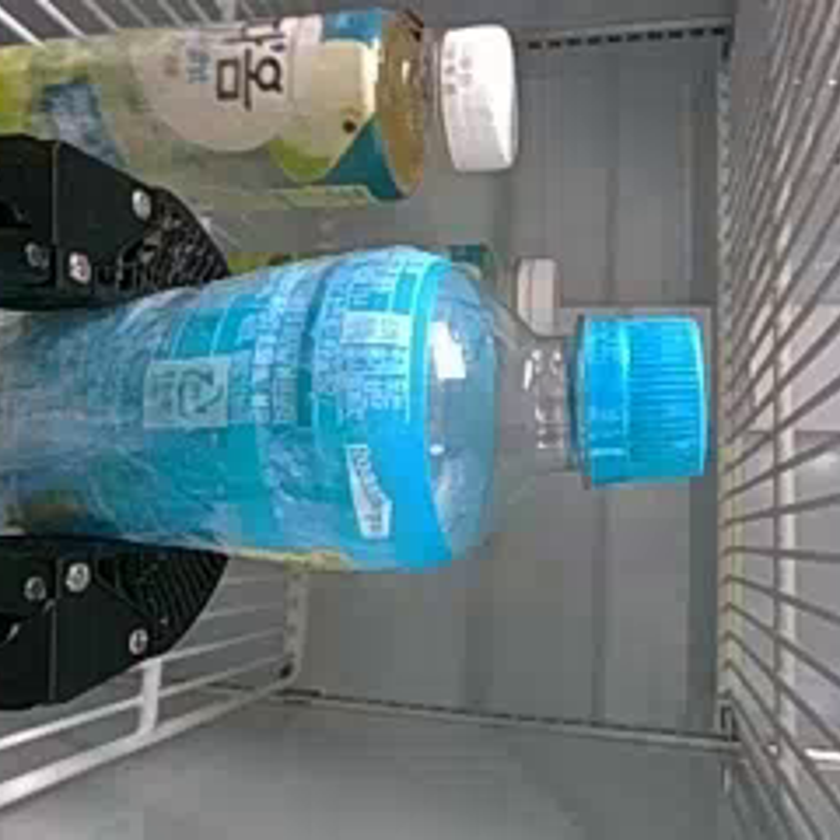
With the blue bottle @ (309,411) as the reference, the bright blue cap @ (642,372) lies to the right in the picture.
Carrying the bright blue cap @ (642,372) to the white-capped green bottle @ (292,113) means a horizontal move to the left in the frame.
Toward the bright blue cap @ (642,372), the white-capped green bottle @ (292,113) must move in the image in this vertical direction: down.
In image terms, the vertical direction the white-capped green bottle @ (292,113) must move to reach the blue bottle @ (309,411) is down.
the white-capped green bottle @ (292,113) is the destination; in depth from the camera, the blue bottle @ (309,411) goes farther
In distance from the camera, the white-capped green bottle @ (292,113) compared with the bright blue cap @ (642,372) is farther.
